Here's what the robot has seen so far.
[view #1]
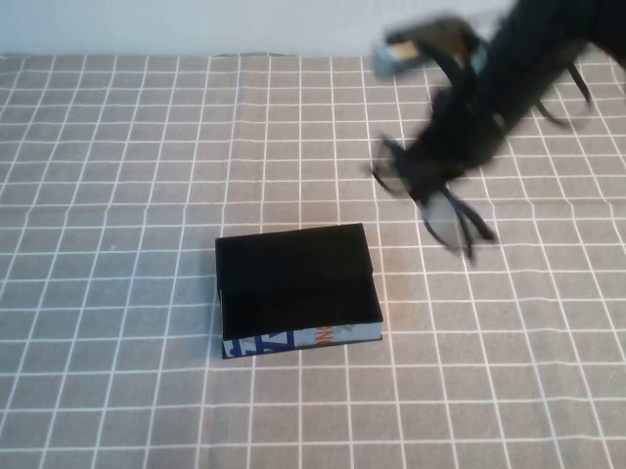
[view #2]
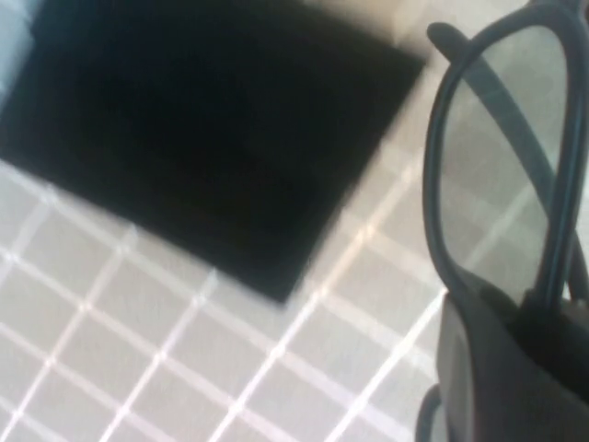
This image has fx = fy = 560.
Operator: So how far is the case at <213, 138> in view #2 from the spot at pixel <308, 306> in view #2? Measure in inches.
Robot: 3.8
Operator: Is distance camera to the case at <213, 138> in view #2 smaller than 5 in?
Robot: no
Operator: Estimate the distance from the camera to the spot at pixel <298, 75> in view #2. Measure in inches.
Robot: 10.2
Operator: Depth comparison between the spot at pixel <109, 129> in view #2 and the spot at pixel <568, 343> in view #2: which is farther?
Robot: spot at pixel <109, 129> in view #2
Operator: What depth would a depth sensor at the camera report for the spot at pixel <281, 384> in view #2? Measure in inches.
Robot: 11.5
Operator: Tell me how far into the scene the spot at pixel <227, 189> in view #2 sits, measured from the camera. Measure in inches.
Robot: 10.8
